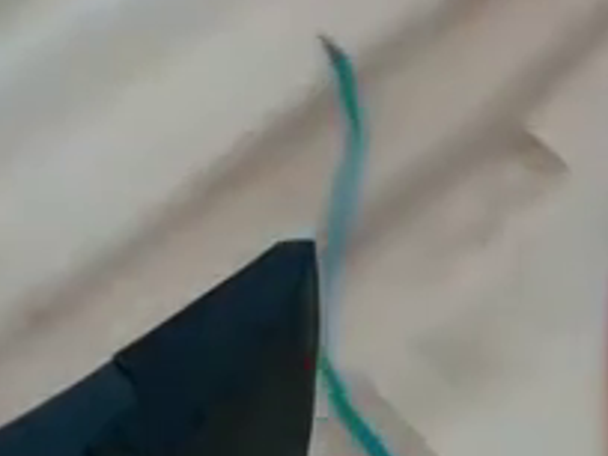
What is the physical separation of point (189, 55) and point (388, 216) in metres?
0.104

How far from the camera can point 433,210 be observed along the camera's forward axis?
0.330 meters

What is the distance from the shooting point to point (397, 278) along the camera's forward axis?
32.1 cm

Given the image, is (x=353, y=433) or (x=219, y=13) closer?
(x=353, y=433)

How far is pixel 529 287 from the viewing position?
31.4cm

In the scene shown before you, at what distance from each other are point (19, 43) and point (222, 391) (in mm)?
338

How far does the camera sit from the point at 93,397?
0.072 metres

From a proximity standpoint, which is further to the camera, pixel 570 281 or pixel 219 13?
pixel 219 13

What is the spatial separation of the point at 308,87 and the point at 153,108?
0.190 ft

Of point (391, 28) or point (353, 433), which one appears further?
point (391, 28)

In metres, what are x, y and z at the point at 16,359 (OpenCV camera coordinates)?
(-0.091, 0.041, 0.322)

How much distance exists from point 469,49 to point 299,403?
0.934 feet

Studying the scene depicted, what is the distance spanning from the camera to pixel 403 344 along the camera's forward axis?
0.311 metres

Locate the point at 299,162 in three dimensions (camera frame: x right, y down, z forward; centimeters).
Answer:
(-0.1, -2.4, 34.5)

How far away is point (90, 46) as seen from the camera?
378 mm

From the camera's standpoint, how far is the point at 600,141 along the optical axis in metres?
0.336

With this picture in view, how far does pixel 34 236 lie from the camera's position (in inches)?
13.45
